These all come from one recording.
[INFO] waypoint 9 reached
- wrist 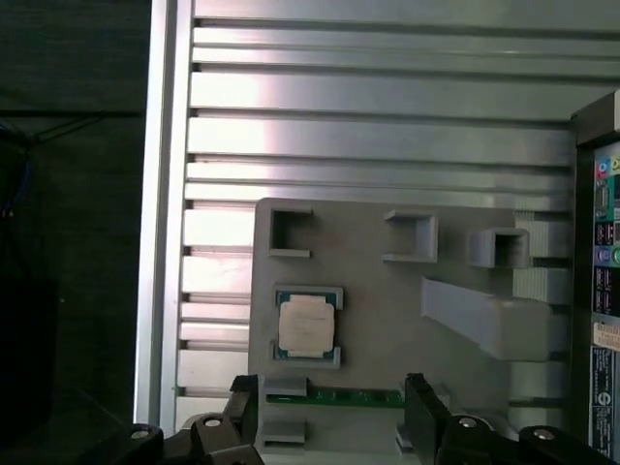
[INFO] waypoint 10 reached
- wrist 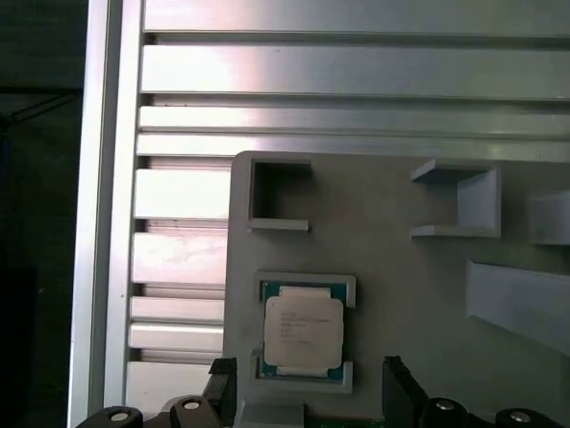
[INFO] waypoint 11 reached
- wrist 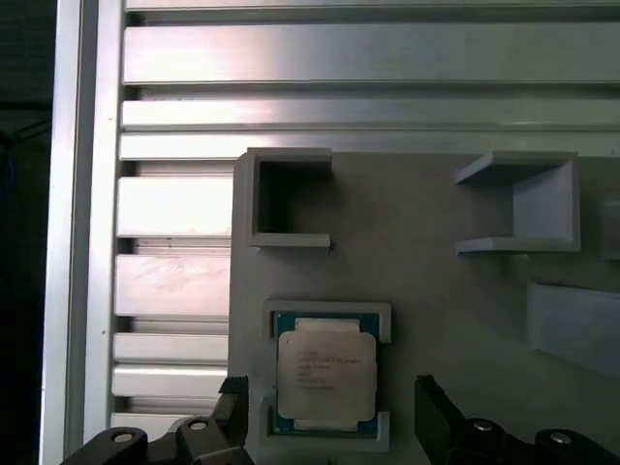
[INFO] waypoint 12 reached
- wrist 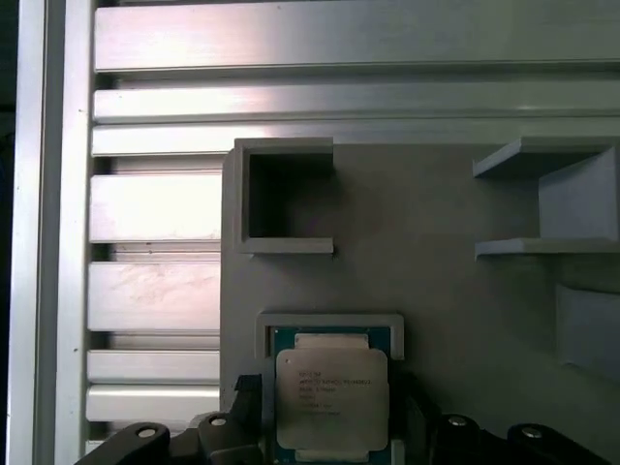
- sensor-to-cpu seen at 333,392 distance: 5.7 inches
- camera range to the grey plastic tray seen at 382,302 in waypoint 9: 12.6 inches
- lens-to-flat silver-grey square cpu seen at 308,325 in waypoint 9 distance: 12.0 inches
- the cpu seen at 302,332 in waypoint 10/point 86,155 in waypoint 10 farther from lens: point 86,155 in waypoint 10
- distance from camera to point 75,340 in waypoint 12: 6.7 inches
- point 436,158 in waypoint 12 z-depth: 6.4 inches
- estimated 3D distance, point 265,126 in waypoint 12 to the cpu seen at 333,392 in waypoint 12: 4.6 inches
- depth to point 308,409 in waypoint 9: 12.5 inches
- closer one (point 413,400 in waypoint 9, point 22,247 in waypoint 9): point 413,400 in waypoint 9
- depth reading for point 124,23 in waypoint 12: 7.0 inches
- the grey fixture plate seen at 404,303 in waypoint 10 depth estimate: 8.7 inches
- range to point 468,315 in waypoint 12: 6.3 inches
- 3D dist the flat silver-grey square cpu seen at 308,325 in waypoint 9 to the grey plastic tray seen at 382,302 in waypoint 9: 2.6 inches
